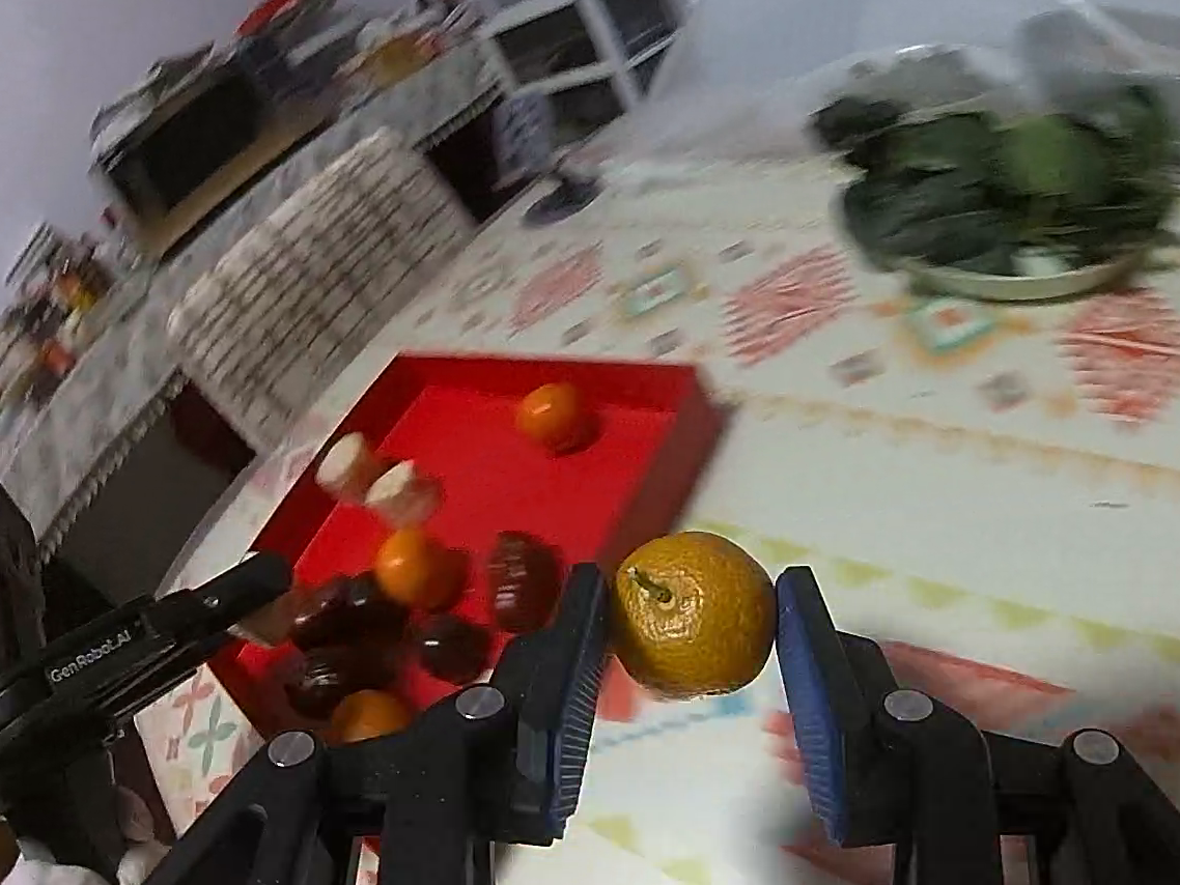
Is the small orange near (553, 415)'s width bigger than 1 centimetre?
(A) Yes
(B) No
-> A
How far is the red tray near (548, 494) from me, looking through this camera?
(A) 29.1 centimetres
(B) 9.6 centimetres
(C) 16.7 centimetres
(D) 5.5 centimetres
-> A
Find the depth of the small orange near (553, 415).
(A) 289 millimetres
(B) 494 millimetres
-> A
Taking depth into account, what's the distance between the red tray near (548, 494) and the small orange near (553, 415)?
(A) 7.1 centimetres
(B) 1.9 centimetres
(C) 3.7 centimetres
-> C
